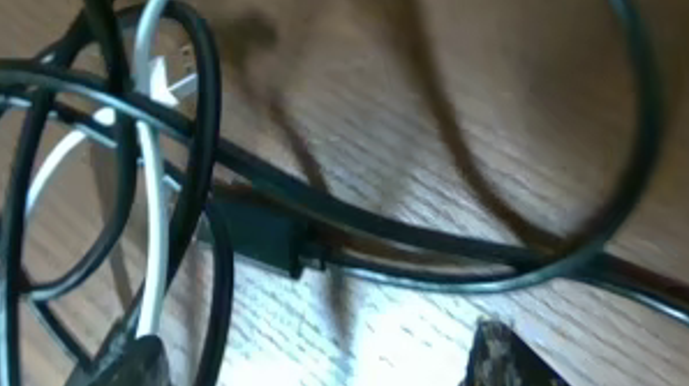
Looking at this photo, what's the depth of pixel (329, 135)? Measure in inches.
7.0 inches

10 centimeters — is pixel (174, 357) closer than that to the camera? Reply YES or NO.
NO

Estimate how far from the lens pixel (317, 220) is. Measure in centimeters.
18.0 centimeters

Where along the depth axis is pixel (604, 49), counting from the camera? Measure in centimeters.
15.5 centimeters

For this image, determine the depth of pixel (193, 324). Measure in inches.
7.7 inches

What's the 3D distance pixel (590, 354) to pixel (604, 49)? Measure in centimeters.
6.3 centimeters

